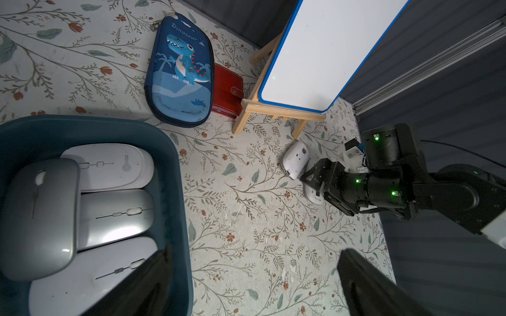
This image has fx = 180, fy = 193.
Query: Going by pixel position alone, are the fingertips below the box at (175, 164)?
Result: yes
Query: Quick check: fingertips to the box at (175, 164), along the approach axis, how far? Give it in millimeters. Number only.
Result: 141
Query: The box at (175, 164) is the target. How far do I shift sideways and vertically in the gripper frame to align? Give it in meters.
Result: left 0.101, down 0.024
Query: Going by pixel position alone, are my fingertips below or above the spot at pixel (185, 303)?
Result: above
